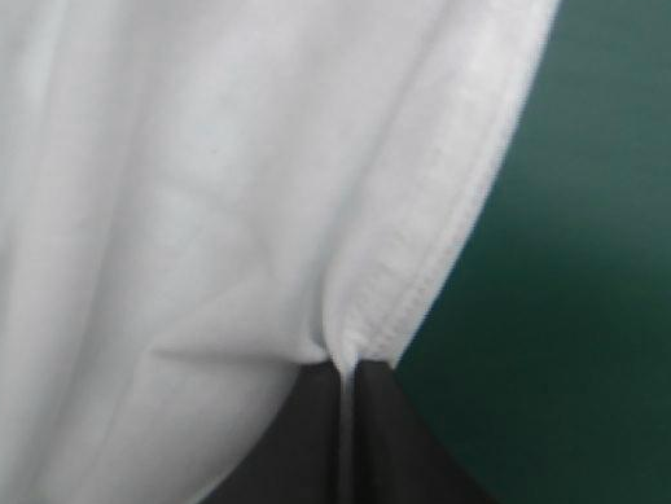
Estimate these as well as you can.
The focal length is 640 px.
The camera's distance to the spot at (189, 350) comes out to five inches.
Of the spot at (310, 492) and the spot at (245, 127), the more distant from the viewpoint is the spot at (245, 127).
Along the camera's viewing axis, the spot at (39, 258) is five inches out.
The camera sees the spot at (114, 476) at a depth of five inches.
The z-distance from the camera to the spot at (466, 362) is five inches.
